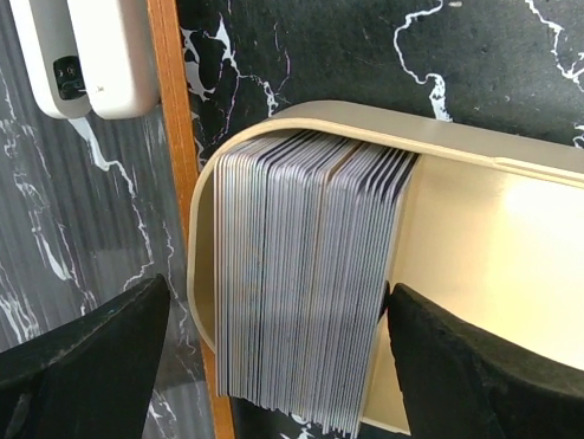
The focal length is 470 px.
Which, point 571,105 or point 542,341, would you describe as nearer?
point 571,105

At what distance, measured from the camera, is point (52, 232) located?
228 millimetres

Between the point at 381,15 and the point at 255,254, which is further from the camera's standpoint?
the point at 381,15

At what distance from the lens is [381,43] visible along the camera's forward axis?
0.15m

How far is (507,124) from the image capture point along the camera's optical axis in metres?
0.15

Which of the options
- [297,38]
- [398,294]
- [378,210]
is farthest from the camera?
[297,38]

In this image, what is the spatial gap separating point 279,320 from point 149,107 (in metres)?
0.09

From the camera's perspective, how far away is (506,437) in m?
0.07

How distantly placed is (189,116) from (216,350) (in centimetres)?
7.7

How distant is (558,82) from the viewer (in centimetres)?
14.4

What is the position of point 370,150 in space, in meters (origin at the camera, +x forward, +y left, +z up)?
(0.133, -0.022, 0.019)

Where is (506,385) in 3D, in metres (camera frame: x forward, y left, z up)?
(0.071, -0.033, -0.026)

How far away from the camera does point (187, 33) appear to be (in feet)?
0.56

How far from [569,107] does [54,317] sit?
0.850ft

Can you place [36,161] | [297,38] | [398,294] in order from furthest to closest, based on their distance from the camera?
[36,161] > [297,38] > [398,294]

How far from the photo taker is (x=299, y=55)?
0.532ft

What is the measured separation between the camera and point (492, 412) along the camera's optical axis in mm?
75

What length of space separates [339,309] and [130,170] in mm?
120

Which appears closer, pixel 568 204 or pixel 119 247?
pixel 568 204

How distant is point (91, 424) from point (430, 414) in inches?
2.90

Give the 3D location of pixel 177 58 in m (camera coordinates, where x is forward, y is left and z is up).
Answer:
(0.146, 0.036, 0.051)

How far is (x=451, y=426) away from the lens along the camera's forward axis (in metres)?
0.09

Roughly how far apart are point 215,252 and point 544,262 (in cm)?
11.3
